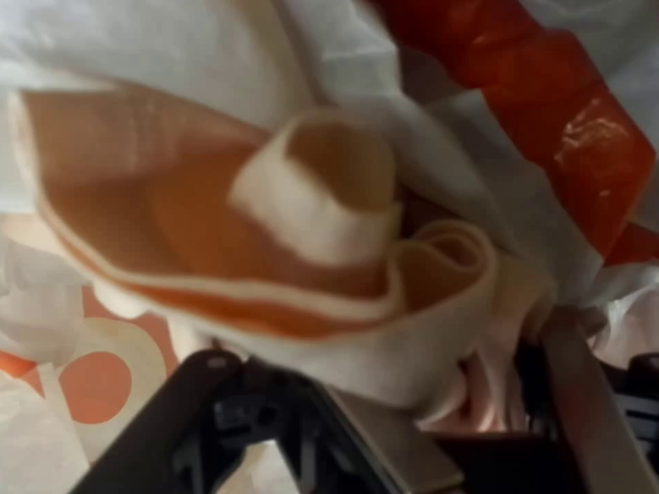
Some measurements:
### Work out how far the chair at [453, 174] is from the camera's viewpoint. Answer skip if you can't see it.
skip

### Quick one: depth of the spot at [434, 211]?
113 millimetres

